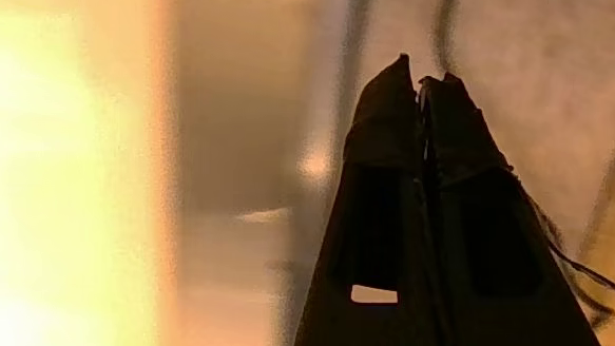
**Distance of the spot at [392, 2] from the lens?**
0.51 m.

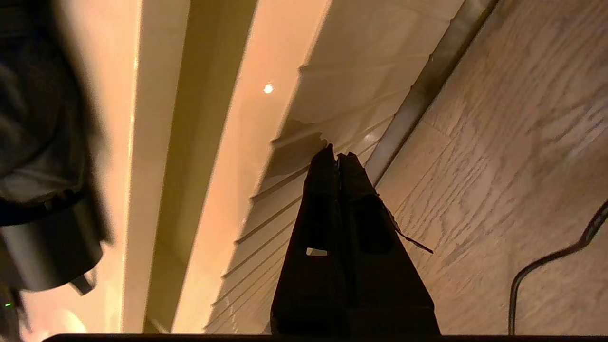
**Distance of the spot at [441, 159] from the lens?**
0.46 m.

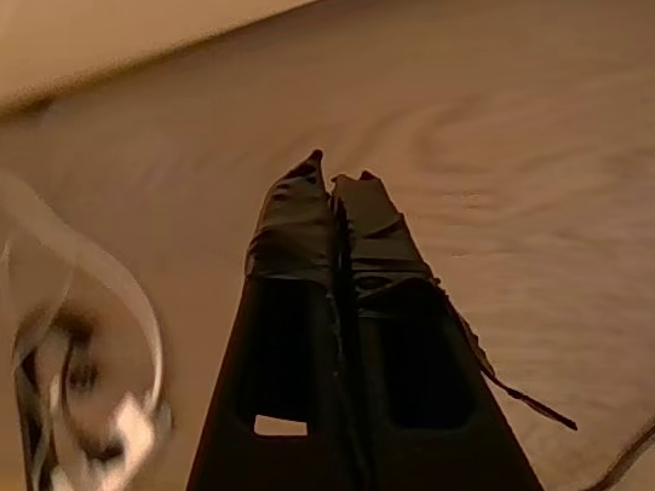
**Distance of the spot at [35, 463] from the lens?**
1.03 m.

